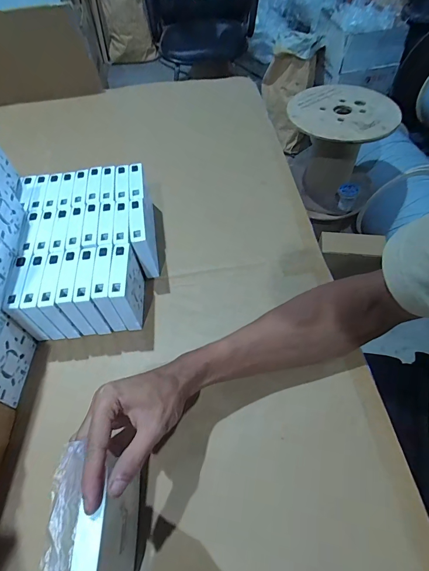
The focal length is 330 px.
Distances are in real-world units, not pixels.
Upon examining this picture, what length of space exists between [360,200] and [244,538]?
1.14m

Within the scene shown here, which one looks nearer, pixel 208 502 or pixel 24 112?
pixel 208 502

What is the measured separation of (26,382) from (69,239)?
0.20 metres

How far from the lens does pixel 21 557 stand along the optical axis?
32.5cm

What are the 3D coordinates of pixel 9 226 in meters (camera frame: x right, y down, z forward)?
(-0.271, -0.079, 0.433)

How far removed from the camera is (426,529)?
12.26 inches

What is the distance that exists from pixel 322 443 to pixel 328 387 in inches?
2.43

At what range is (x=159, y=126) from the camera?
915mm

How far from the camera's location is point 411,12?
1.55 metres

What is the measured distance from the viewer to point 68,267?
418 millimetres

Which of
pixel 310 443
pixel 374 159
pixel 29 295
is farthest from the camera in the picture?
pixel 374 159

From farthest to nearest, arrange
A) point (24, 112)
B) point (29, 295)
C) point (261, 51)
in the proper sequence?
point (261, 51)
point (24, 112)
point (29, 295)

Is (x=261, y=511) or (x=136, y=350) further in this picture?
(x=136, y=350)

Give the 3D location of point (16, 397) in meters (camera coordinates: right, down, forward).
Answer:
(-0.245, 0.138, 0.404)

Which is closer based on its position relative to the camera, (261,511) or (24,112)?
(261,511)

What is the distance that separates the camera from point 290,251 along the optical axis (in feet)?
1.69

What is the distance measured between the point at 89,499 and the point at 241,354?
0.618ft

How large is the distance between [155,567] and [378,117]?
3.845 feet

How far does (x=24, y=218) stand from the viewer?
1.546 ft

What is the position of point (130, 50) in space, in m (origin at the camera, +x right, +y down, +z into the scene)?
(-0.601, -1.685, 2.342)

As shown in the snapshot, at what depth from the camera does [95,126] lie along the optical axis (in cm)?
89.9

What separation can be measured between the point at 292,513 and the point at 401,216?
3.638 ft

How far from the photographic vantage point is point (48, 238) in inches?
17.68
